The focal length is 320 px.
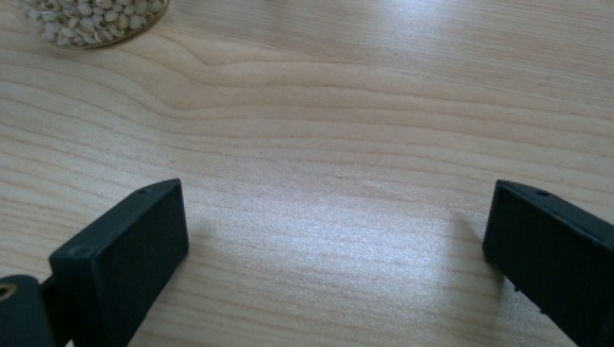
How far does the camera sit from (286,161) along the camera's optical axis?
11.2 cm

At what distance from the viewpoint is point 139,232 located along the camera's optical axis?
0.067 meters

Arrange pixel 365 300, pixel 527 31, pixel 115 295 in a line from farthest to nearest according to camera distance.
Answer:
pixel 527 31, pixel 365 300, pixel 115 295

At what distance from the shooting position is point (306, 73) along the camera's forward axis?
131mm

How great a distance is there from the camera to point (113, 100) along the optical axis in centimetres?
12.5

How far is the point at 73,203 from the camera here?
10.5cm

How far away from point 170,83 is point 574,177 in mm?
156

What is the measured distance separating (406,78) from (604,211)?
0.268 ft

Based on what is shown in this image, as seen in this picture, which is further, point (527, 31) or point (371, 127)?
point (527, 31)

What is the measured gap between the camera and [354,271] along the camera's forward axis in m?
0.095

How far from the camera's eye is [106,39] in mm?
134

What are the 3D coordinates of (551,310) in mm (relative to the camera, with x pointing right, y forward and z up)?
(52, 66, -29)

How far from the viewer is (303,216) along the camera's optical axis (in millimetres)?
103

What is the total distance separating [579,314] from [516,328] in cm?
3.3

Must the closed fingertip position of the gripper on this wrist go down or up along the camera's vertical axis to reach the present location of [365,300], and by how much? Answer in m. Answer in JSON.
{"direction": "down", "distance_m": 0.030}

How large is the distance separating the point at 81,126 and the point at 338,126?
9.7 cm

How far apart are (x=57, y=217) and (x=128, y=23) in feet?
0.281

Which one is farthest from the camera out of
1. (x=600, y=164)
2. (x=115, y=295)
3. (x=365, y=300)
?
(x=600, y=164)

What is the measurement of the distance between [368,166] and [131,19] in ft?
0.389

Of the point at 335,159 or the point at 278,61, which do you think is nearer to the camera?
the point at 335,159

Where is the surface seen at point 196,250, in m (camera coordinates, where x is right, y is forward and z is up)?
(-0.034, 0.098, -0.024)

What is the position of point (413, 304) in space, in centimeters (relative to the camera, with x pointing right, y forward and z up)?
(3.1, 9.1, -3.8)

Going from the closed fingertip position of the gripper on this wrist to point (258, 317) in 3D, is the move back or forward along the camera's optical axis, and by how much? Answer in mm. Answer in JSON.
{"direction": "back", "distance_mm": 23}

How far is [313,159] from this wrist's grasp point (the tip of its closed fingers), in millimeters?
13

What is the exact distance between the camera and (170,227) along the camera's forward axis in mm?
79

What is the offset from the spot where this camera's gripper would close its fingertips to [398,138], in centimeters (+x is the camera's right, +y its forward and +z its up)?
(2.5, 0.4, 2.0)

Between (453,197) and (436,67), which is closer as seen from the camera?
(453,197)
